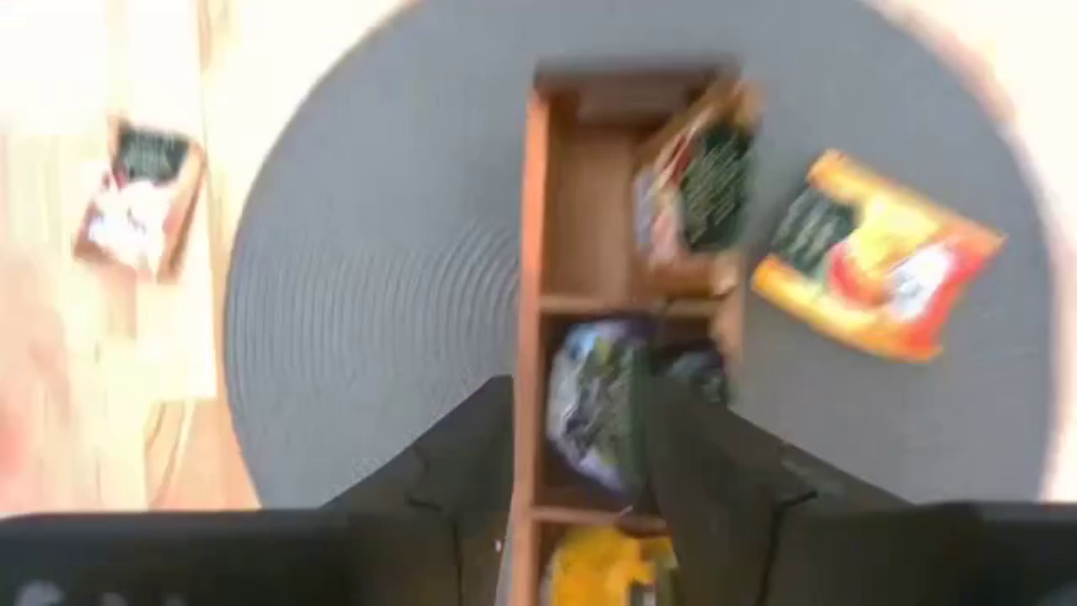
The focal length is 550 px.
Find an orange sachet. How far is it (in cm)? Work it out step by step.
Location: (872, 253)
Opposite edges: (784, 216), (952, 304)
Size in pixels = √((952 − 784)² + (304 − 216)²) = 190 px
Physical size ≈ 7.2 cm
Distance from the camera = focal length × physical size / size in pixels = 550 × 7.2 / 190 = 20.8 cm
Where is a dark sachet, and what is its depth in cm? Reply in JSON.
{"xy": [601, 404], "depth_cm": 19.2}
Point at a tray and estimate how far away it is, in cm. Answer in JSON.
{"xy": [529, 337], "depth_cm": 20.3}
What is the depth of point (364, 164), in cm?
26.8
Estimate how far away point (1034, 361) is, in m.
0.21
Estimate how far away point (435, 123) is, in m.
0.26
